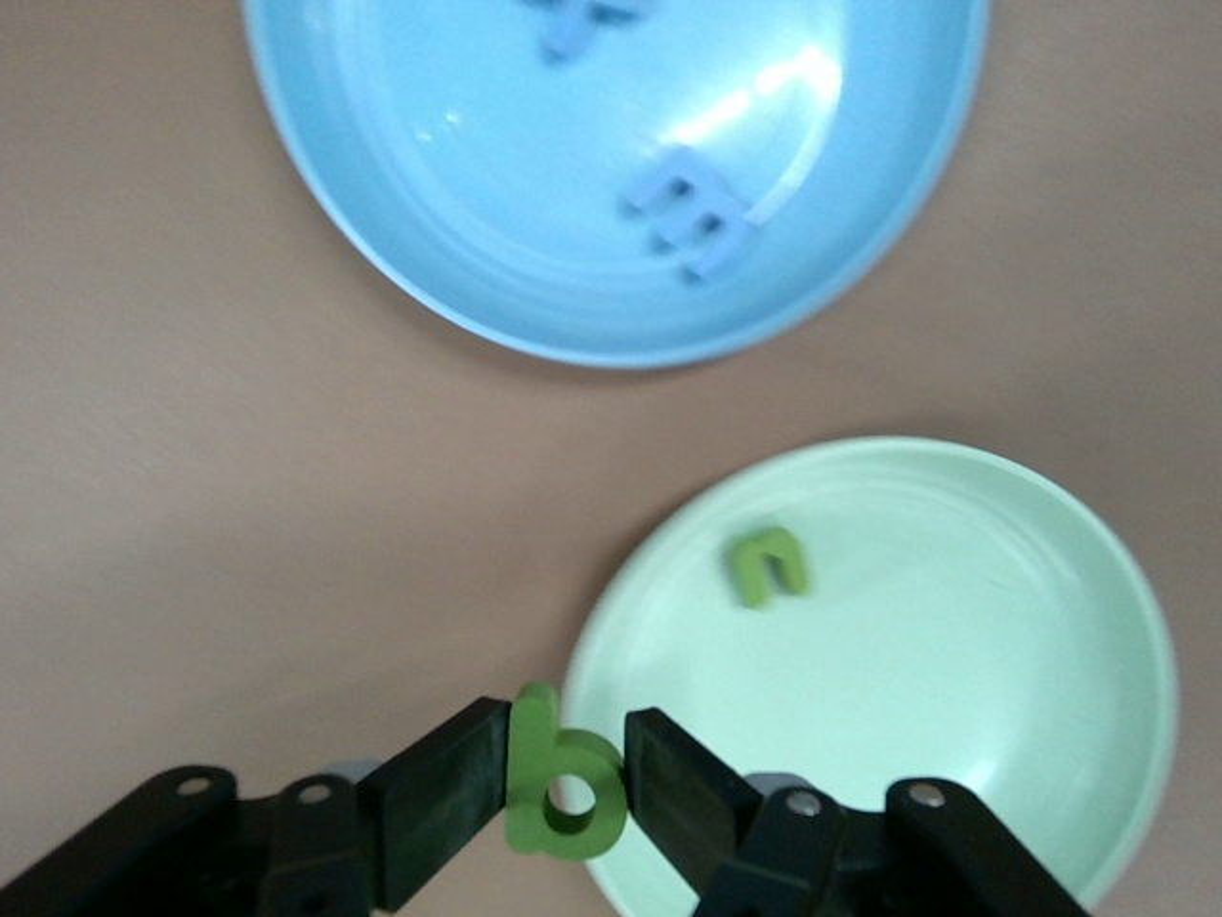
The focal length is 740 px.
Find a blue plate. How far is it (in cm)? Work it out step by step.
Pixel: (608, 182)
Opposite edges: (308, 184), (932, 184)
Span in the image = 932 - 308 = 624 px
Physical span ≈ 18.0 cm
Depth = focal length × physical span / span in the image = 740 × 18.0 / 624 = 21.3 cm
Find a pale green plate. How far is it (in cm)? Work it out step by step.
Pixel: (978, 640)
Opposite edges: (644, 544), (1175, 727)
Span in the image = √((1175 - 644)² + (727 - 544)²) = 562 px
Physical span ≈ 19.3 cm
Depth = focal length × physical span / span in the image = 740 × 19.3 / 562 = 25.4 cm
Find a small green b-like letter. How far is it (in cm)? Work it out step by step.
Pixel: (545, 753)
Opposite edges: (506, 770), (621, 770)
Span in the image = 621 - 506 = 115 px
Physical span ≈ 2.2 cm
Depth = focal length × physical span / span in the image = 740 × 2.2 / 115 = 14.2 cm
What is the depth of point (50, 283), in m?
0.225
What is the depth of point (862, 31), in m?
0.225
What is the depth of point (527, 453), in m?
0.241
